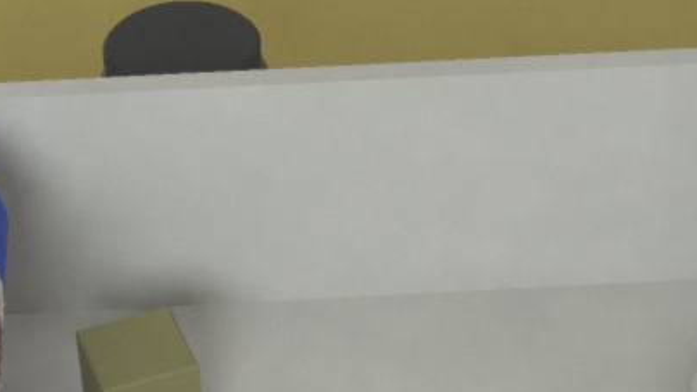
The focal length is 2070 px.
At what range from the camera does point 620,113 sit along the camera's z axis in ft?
2.845

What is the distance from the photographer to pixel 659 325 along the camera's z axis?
35.54 inches

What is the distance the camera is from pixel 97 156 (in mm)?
863

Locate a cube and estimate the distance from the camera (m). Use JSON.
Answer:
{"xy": [140, 384], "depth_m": 0.820}

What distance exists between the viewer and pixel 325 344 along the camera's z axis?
0.895m

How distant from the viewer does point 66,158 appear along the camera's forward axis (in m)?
0.862

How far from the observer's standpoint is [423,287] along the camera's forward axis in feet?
3.016

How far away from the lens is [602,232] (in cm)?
90.6
